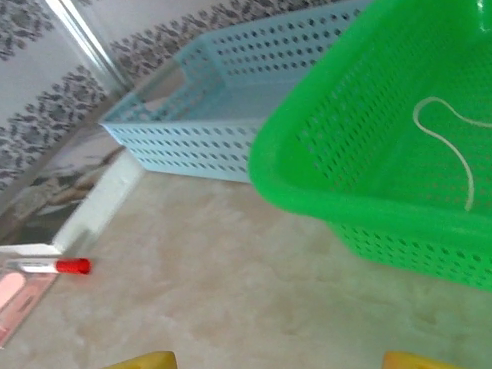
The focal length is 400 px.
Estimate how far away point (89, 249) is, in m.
0.434
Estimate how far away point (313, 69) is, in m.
0.284
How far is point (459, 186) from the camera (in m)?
0.278
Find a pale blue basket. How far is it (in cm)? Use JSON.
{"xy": [207, 69], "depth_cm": 56.4}
